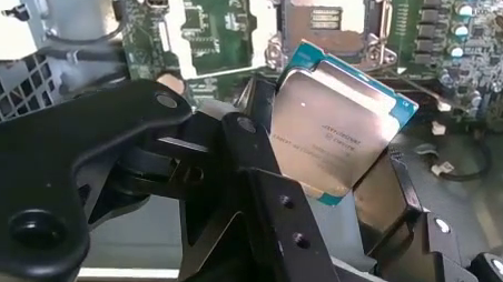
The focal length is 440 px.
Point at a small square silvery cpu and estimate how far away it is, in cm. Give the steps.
Position in the image: (336, 119)
Edges: (276, 98), (377, 158)
Apparent size = sqrt((377 - 276)^2 + (158 - 98)^2) = 117 px
Actual size ≈ 4.0 cm
Depth = focal length * actual size / apparent size = 440 * 4.0 / 117 = 15.0 cm
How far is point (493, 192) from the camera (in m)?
0.295
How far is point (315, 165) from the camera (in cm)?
15.3
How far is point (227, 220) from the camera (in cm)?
9.2
